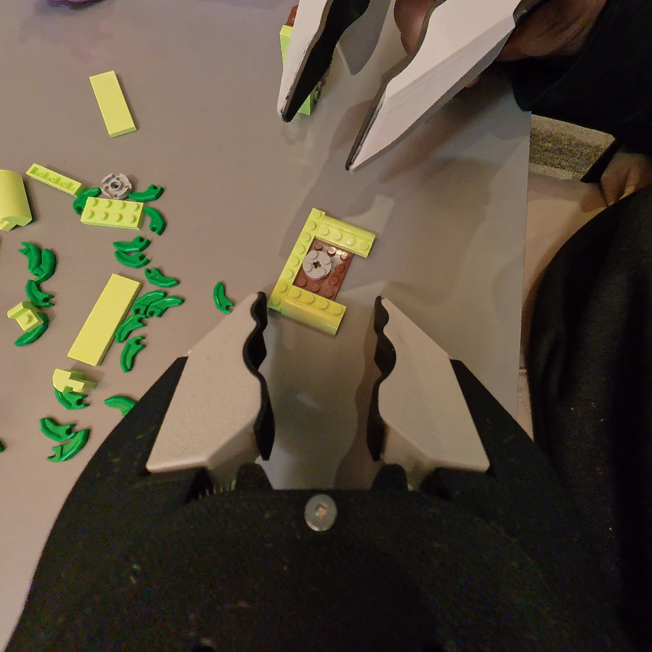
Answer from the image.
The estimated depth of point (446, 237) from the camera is 16.5 centimetres.
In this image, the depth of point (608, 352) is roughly 13.3 centimetres.
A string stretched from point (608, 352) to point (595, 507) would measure 7.2 centimetres.
